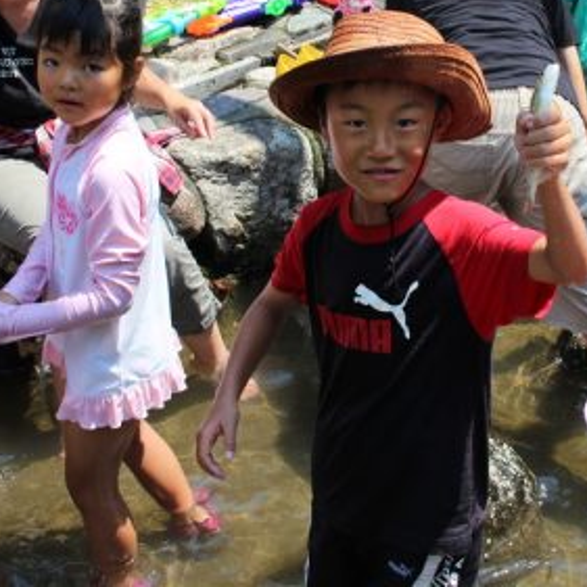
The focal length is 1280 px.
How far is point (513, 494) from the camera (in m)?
3.551
